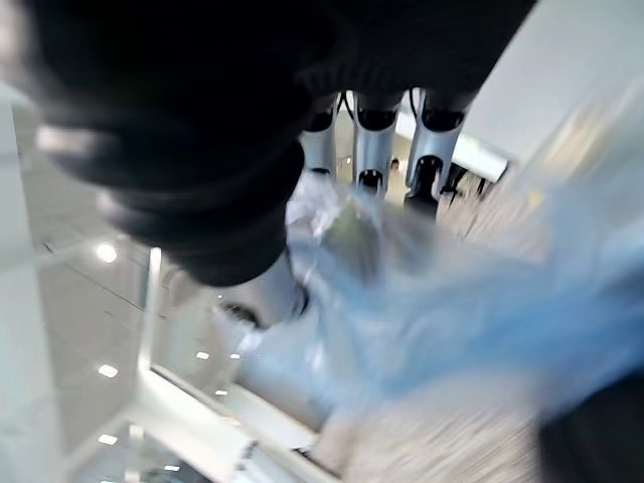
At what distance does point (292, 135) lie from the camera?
2.79 inches

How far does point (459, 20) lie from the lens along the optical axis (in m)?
0.054

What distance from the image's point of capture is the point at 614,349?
0.149 meters

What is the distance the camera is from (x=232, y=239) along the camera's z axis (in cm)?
10.5

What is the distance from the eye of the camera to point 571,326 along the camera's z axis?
15.3cm

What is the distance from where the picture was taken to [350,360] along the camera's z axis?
0.178m

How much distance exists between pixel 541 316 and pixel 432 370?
2.32 inches

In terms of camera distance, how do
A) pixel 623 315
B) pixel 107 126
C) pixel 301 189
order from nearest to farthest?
1. pixel 107 126
2. pixel 623 315
3. pixel 301 189

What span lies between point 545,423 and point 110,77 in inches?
9.58

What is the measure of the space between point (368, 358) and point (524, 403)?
83 millimetres

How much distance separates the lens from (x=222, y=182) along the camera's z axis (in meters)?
0.071

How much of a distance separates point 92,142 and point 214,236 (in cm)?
4.4

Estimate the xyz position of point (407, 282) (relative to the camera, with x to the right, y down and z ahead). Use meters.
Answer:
(0.049, 0.013, 0.155)

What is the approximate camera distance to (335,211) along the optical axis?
0.178 metres

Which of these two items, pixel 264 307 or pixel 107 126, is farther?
pixel 264 307

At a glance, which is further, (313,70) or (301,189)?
(301,189)

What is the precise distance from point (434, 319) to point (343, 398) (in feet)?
0.223

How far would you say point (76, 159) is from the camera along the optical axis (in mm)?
70

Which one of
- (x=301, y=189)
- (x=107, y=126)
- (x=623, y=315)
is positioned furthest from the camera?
(x=301, y=189)

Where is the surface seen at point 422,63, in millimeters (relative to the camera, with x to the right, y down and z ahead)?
(23, -38, 63)

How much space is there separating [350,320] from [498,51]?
0.136 meters

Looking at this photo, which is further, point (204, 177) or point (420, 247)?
point (420, 247)

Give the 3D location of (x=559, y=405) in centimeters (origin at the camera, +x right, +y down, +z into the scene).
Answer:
(13.2, 7.8, 16.5)
